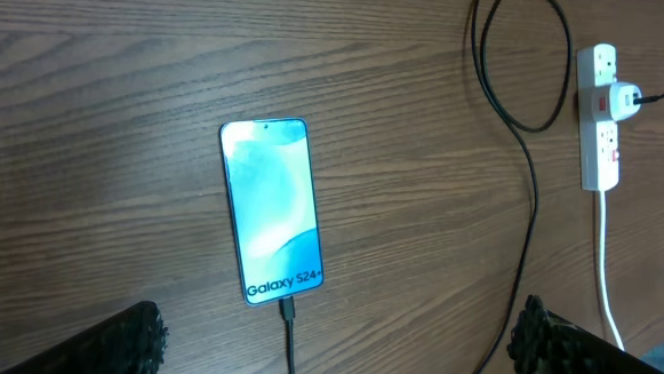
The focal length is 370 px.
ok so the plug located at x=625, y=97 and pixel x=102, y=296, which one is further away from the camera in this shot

Farther: the plug located at x=625, y=97

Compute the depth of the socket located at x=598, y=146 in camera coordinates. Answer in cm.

51.2 cm or so.

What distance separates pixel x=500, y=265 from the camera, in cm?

About 47.3 cm.

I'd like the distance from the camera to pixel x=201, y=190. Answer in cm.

About 30.7 cm from the camera.

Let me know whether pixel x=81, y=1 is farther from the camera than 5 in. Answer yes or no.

yes

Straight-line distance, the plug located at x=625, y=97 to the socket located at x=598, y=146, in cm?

Approximately 7.2 cm.

